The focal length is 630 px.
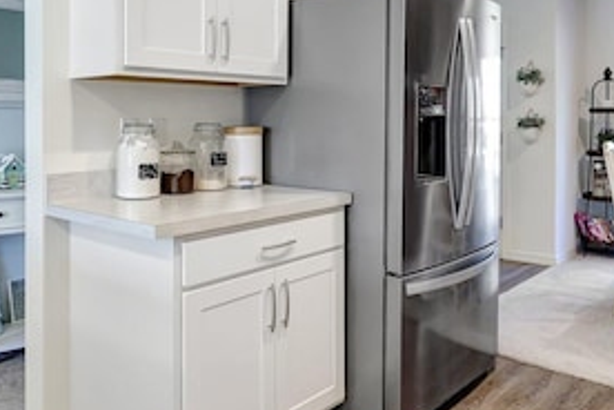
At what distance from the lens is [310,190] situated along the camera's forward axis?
8.69ft

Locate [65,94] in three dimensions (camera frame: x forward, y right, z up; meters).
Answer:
(2.27, -0.90, 0.42)

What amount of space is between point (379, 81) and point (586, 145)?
4396 millimetres

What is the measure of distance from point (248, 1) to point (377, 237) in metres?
1.08

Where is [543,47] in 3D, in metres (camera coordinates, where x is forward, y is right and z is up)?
(5.43, 2.08, 1.40)

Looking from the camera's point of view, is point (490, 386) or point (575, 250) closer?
point (490, 386)

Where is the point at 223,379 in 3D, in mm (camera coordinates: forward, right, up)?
(2112, -275, -555)

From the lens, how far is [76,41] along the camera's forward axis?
222 cm

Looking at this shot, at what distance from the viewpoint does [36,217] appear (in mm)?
2282

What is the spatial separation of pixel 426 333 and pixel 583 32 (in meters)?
4.56

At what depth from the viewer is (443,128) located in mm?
2618

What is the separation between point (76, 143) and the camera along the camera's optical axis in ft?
7.63

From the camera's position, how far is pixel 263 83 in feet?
8.58

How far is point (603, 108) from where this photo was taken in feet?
19.5

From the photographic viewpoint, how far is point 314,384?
249 cm

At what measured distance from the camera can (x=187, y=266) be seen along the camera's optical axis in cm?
194

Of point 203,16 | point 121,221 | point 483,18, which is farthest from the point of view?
point 483,18

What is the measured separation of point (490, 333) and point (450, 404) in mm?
443

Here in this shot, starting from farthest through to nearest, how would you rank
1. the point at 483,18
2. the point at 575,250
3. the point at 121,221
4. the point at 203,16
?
the point at 575,250 → the point at 483,18 → the point at 203,16 → the point at 121,221

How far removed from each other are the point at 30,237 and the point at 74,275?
0.22 meters

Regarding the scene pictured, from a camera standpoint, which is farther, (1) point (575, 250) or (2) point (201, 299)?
(1) point (575, 250)

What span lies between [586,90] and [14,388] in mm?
5418
